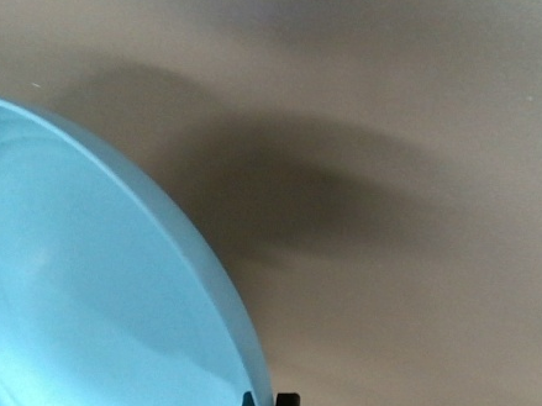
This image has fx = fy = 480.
Pixel (x=93, y=331) and pixel (x=43, y=25) differ in depth, and the closer of them is pixel (x=93, y=331).
The camera's distance to pixel (x=451, y=159) comes out to 0.206 meters.
The camera sees pixel (x=300, y=62) at a depth of 0.211 meters.
Between pixel (x=93, y=331) and pixel (x=208, y=80), the distance is 0.123 meters.
Pixel (x=254, y=95) lies at roughly 0.226 meters from the camera.
From the lens, pixel (x=162, y=180) is about 0.264 meters away.
Relative to the camera, pixel (x=208, y=80) sits at a depth of 0.231 meters.
